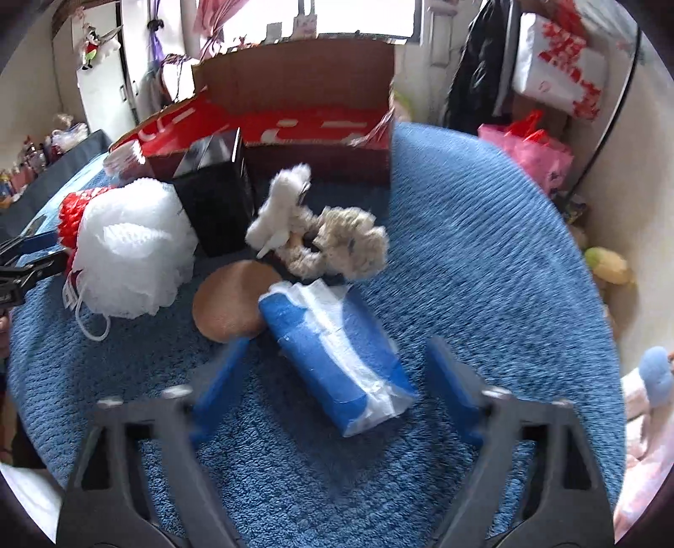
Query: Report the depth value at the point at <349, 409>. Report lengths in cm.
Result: ~9.1 centimetres
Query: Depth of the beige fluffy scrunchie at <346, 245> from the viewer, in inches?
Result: ~5.6 inches
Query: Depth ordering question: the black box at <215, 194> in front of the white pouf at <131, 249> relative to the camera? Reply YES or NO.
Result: NO
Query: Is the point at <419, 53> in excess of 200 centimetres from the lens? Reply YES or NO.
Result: NO
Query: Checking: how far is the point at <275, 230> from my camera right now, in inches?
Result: ~5.9 inches
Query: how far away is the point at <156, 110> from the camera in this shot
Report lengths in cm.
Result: ~129.2 centimetres
